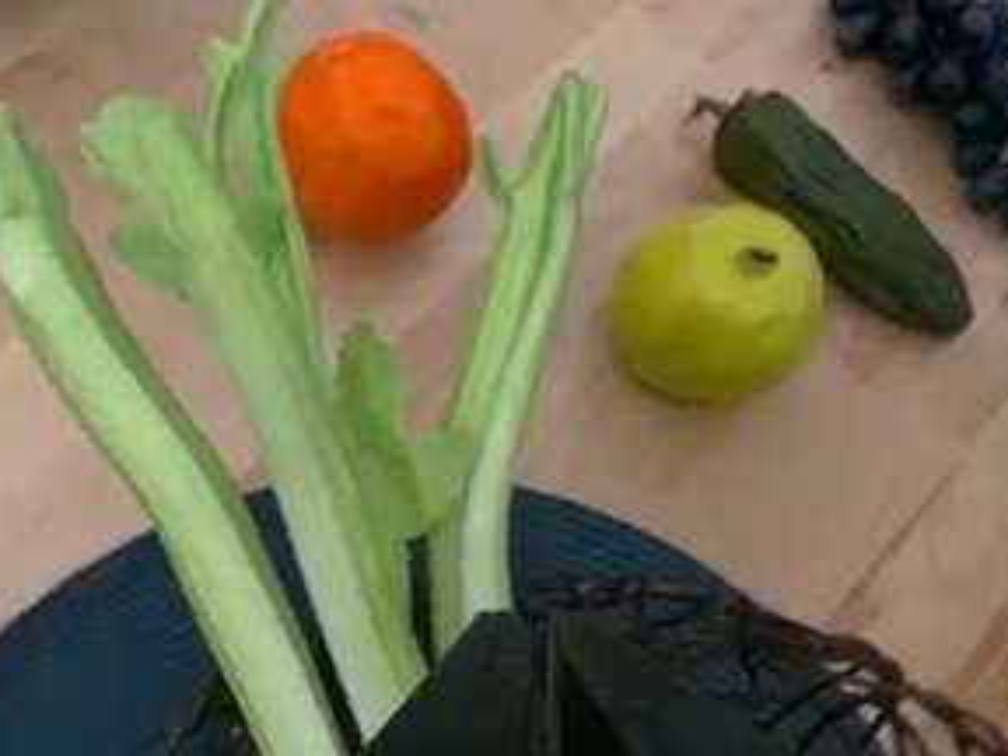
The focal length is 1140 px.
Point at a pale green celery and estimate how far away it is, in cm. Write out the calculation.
Location: (92, 358)
Edges: (119, 474), (199, 430)
Apparent size = √((199 − 119)² + (474 − 430)²) = 91 px
Real size ≈ 1.9 cm
Depth = focal length × real size / apparent size = 1140 × 1.9 / 91 = 23.8 cm
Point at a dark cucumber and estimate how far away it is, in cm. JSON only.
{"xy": [785, 166], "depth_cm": 45.1}
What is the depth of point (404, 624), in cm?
24.5
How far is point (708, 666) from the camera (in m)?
0.322
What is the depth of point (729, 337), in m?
0.390
